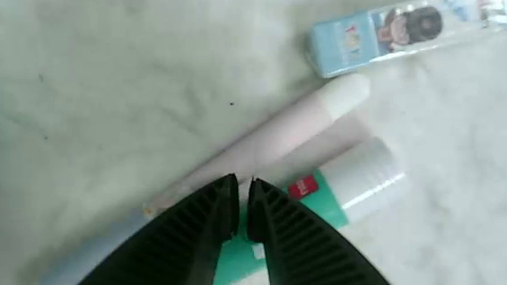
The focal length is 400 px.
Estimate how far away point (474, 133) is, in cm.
13.9
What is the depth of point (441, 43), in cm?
12.8
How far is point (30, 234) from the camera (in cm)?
15.2
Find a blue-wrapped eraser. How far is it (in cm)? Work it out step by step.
Pixel: (460, 14)
Endpoints: (410, 0), (423, 49)
Apparent size = sqrt((423 - 410)^2 + (49 - 0)^2) = 51 px
True size ≈ 1.6 cm
Distance = focal length * true size / apparent size = 400 * 1.6 / 51 = 12.5 cm
